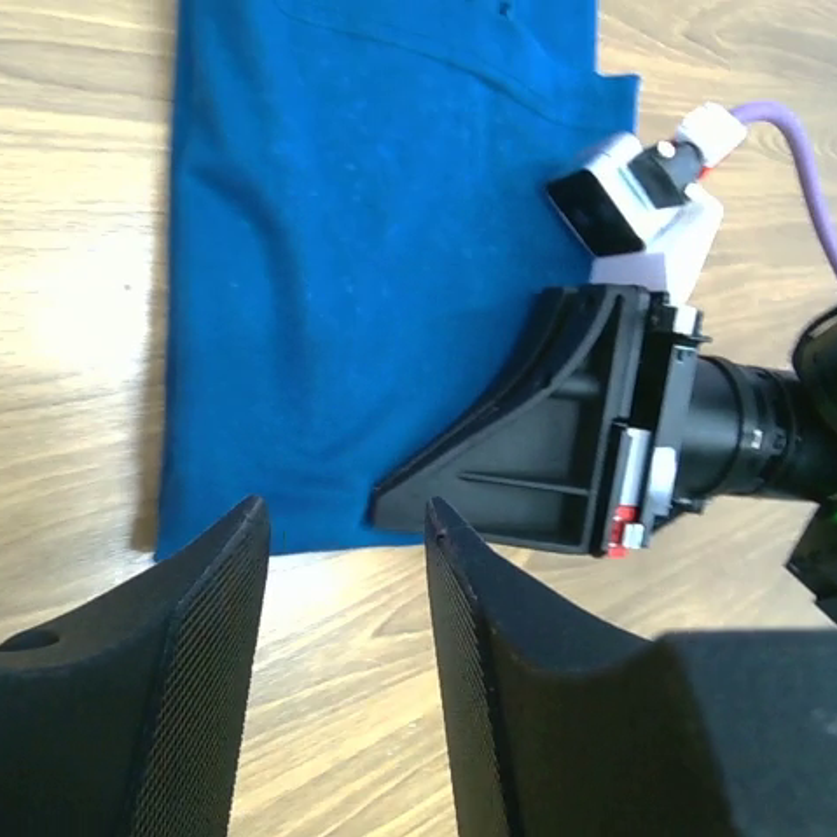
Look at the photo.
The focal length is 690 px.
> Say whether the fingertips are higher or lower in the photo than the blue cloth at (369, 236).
In the photo, the fingertips appear lower than the blue cloth at (369, 236).
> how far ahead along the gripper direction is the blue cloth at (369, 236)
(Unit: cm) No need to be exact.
14 centimetres from the fingertips.
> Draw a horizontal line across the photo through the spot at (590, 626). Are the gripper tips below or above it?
In the photo, the gripper tips are above the spot at (590, 626).
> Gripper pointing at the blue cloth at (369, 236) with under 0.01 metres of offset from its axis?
No
